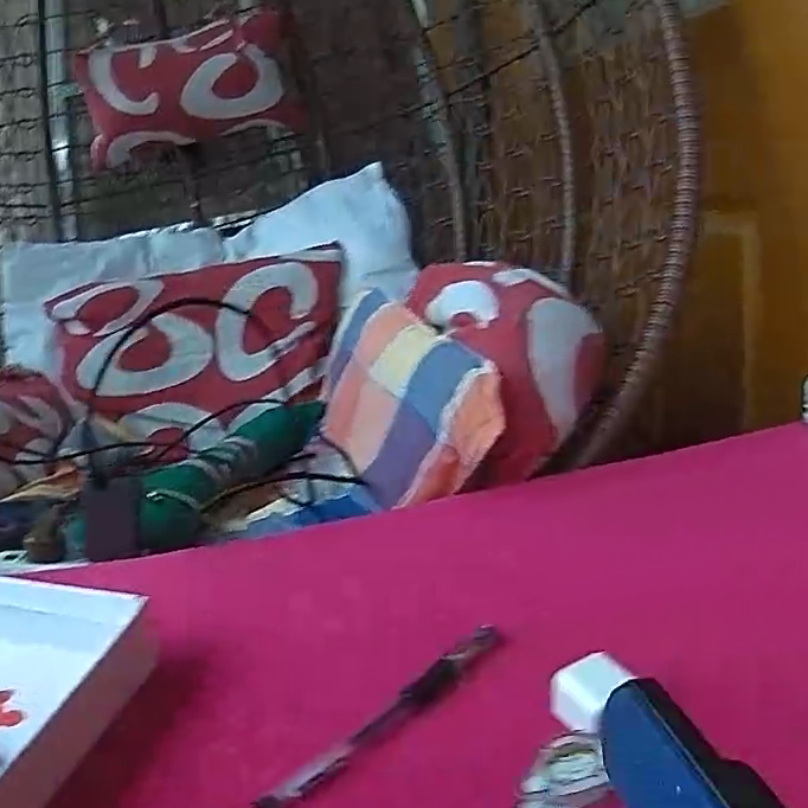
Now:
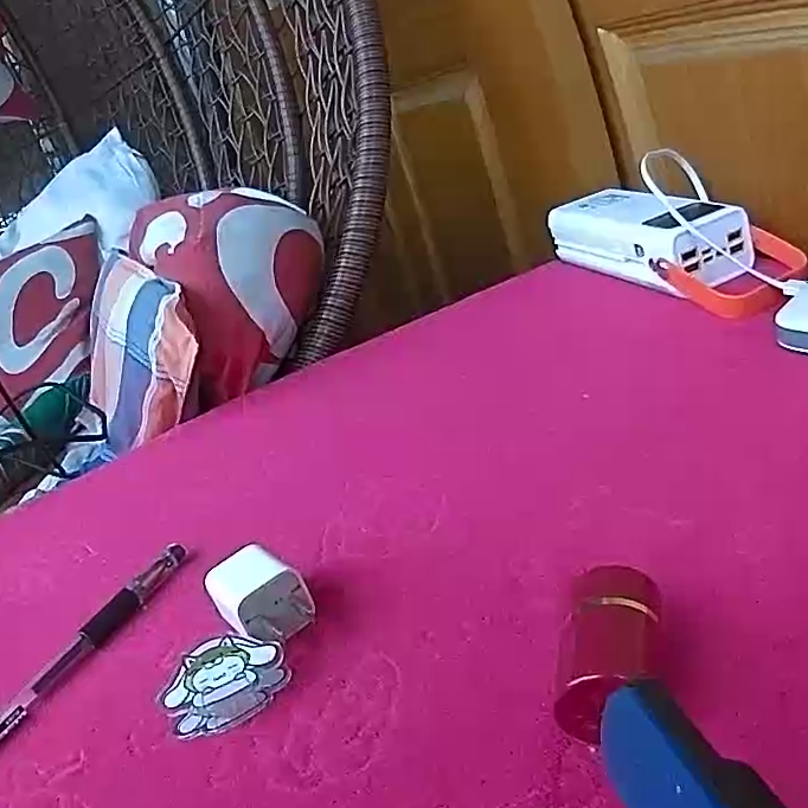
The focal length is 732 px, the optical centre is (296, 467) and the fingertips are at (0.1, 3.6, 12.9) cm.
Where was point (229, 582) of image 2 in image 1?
[584, 684]
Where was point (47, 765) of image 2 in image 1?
out of view
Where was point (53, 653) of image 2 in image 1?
[370, 708]
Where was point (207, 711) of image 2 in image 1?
[558, 800]
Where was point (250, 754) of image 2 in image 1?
out of view
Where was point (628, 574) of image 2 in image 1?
out of view
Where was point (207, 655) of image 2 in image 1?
[563, 750]
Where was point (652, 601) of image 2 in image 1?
out of view
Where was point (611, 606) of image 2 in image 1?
out of view
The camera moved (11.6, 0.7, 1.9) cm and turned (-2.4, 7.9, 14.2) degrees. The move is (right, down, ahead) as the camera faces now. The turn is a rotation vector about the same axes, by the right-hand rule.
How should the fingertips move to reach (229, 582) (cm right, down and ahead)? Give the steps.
In image 1: (584, 684)
Lens distortion: too large to triangulate
Estimated depth: about 25.3 cm
Right of the camera = (x - centre x) * depth / focal length = (229 - 296) * 25.3 / 732 = -2.3 cm
Down from the camera = (y - centre y) * depth / focal length = (582 - 467) * 25.3 / 732 = 4.0 cm
From the fingertips = (right, down, depth) - fingertips = (-2.3, 4.0, 25.3) - (0.1, 3.6, 12.9) = (-2.4, 0.4, 12.4) cm
Between the fingers? no
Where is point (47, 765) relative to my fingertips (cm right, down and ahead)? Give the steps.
In image 1: out of view, so can't triangulate
Estimated depth: about 23.6 cm
Right of the camera: about -8.9 cm
Down from the camera: about 10.7 cm
From the fingertips = (right, down, depth) - fingertips = (-8.9, 10.7, 23.6) - (0.1, 3.6, 12.9) = (-9.0, 7.1, 10.7) cm
Between the fingers? no
